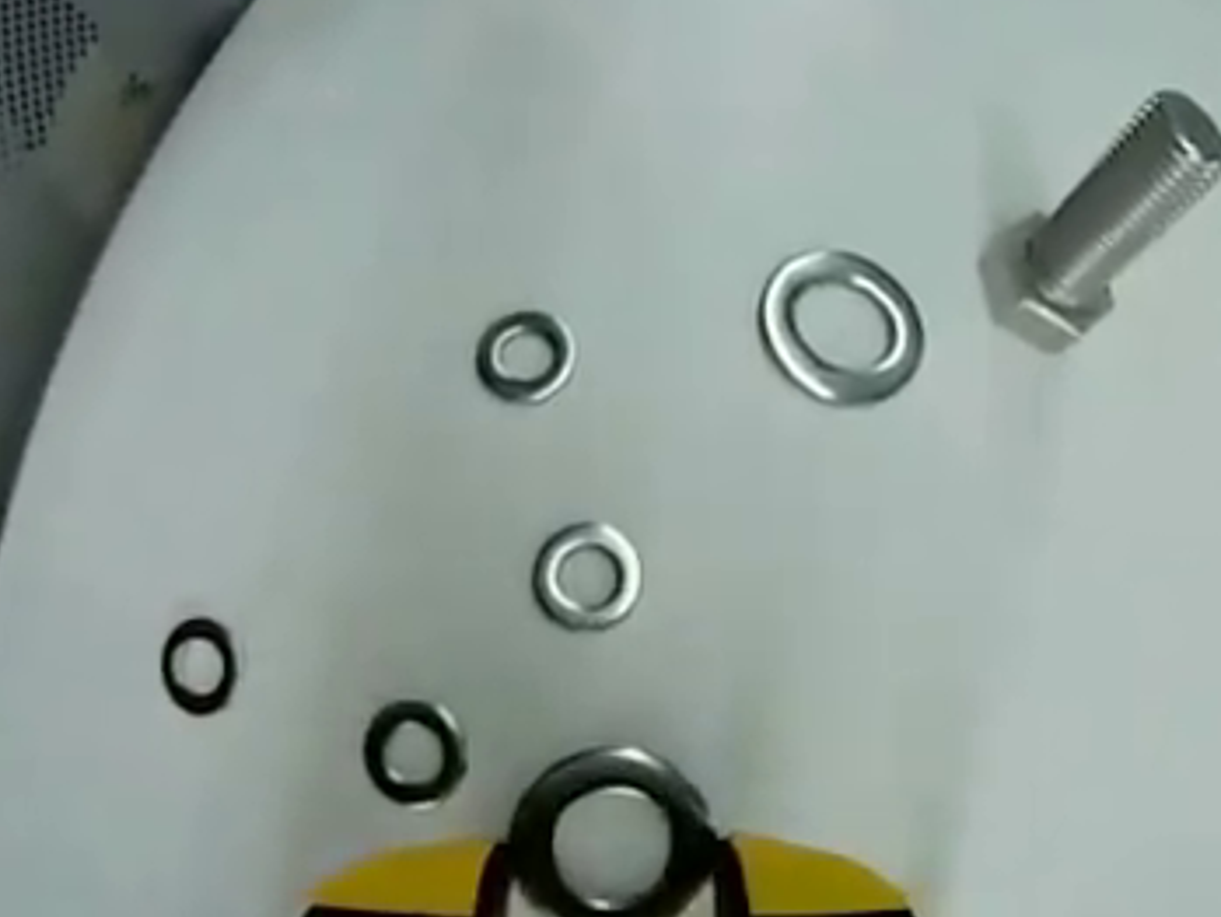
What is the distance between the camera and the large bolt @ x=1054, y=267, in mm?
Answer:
127 millimetres
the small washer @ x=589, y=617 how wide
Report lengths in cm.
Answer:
1.9 centimetres
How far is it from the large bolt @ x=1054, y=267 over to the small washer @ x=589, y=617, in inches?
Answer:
4.8 inches
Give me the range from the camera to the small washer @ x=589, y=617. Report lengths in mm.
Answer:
133 millimetres
